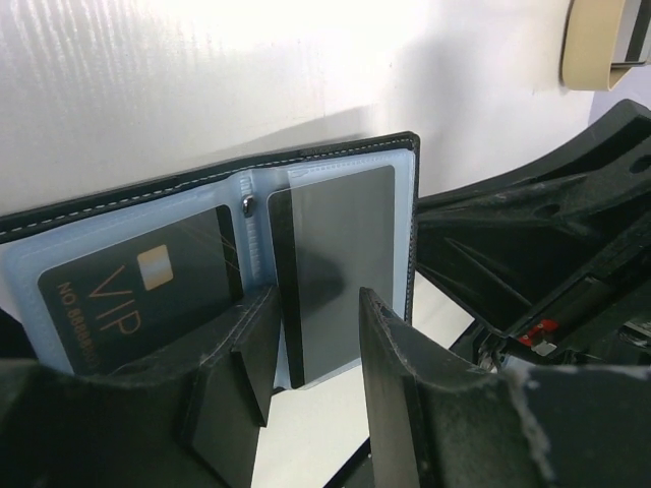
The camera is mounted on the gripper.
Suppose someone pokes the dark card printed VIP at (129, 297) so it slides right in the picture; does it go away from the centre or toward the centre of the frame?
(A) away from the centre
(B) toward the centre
B

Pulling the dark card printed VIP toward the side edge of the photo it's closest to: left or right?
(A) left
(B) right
A

